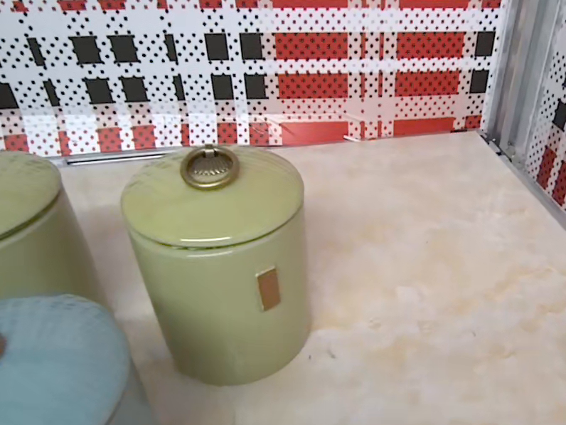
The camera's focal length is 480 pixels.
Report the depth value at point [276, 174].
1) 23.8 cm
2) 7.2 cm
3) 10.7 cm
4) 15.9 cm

1

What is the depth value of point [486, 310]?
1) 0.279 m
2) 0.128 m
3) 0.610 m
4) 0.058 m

1

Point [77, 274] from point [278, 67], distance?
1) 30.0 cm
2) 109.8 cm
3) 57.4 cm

1

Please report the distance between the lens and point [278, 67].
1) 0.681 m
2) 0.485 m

2

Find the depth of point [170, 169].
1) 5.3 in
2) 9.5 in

2

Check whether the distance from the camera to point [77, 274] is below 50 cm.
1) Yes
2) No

1

